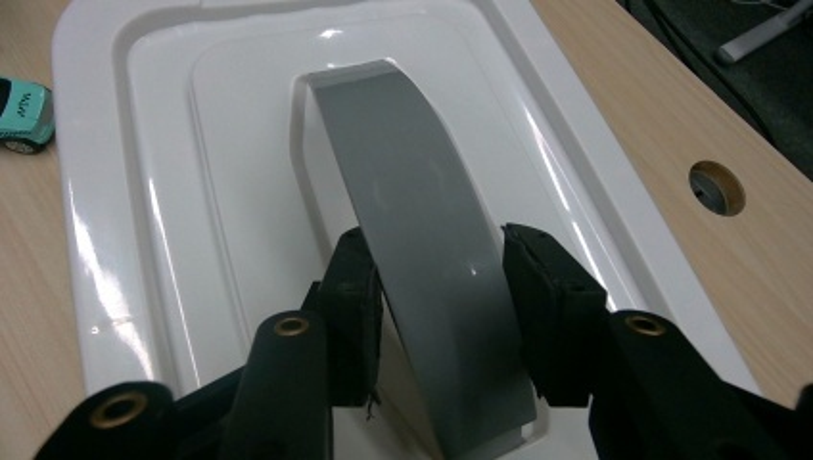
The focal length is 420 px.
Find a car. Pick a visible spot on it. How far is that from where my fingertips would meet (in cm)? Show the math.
Where the fingertips would meet: at (438, 261), depth ~ 11.2 cm
Car: at (25, 100), depth ~ 22.8 cm
Ahead = object depth - fingertip depth = 22.8 - 11.2 = 11.6 cm
Right of the fingertips ~ -21.8 cm
Down from the fingertips ~ -8.0 cm
Straight-line distance = sqrt(ahead**2 + right**2 + down**2) = sqrt(11.6**2 + (-21.8)**2 + (-8.0)**2) = 26.0 cm
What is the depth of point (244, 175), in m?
0.255
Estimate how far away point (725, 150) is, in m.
0.352
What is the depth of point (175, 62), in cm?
27.7
